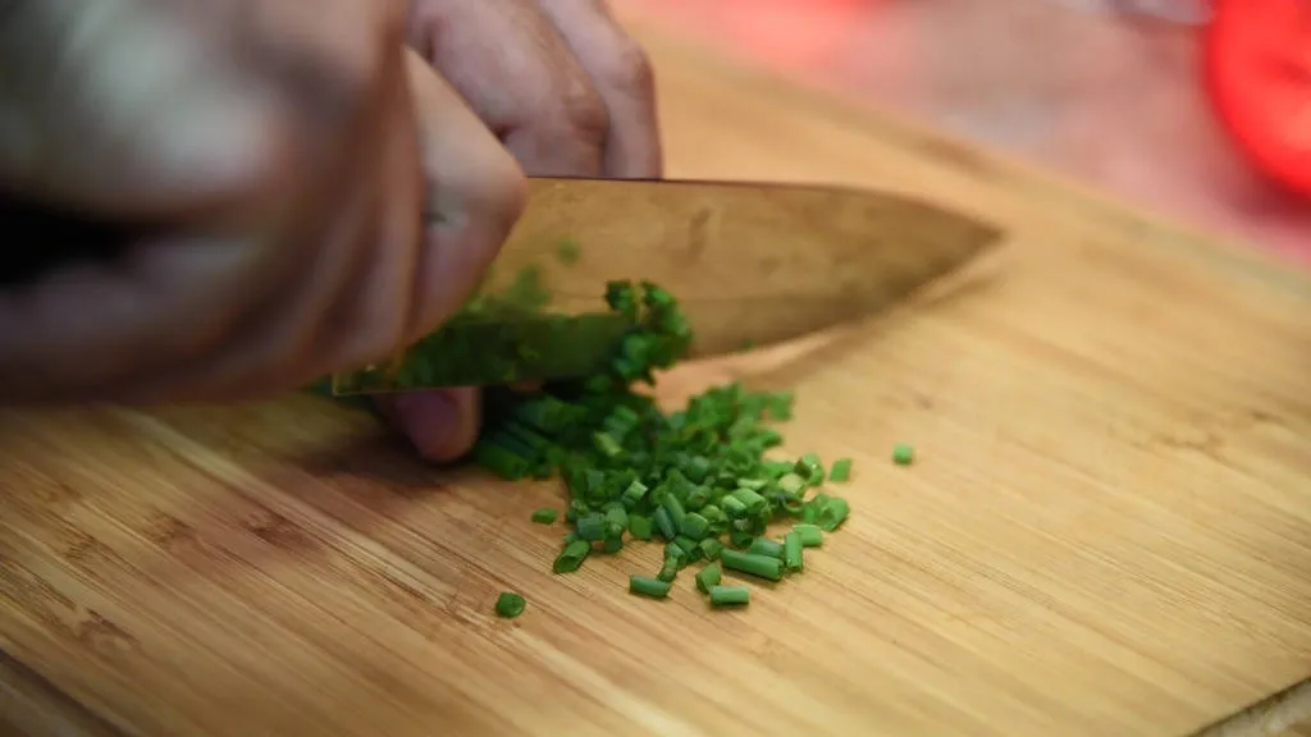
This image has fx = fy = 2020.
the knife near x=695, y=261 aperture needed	46 mm
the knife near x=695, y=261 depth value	525 mm
